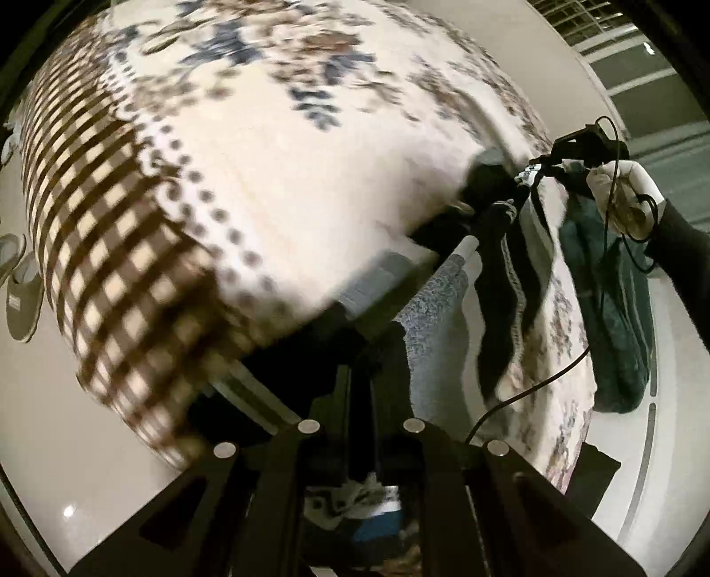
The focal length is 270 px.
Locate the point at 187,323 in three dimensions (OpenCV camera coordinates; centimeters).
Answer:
(-10.7, 1.6, 14.8)

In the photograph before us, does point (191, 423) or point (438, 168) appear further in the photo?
point (438, 168)

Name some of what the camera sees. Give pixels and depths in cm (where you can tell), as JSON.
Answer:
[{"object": "striped knit sweater", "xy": [437, 311]}, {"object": "dark green garment", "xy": [621, 319]}, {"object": "floral bed blanket", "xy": [266, 178], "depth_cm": 19.0}, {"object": "black cable", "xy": [534, 388]}]

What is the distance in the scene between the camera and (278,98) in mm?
204

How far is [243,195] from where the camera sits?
17.8 cm

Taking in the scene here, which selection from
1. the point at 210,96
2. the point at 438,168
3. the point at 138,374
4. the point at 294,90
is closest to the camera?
the point at 138,374

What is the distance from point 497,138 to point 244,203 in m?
0.49

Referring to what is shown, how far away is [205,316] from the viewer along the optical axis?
155 millimetres

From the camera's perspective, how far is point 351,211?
22.6cm

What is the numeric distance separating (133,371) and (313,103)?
28.5 cm

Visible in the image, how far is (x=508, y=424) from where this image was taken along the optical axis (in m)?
0.32

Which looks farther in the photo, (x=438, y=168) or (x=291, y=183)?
(x=438, y=168)

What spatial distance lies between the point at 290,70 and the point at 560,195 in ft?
3.16

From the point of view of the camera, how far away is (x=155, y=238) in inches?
5.58

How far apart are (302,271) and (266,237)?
0.119 ft

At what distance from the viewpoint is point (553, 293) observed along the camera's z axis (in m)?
0.49

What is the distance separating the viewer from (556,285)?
0.52m

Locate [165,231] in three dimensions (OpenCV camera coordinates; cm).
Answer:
(-12.8, -4.6, 14.6)
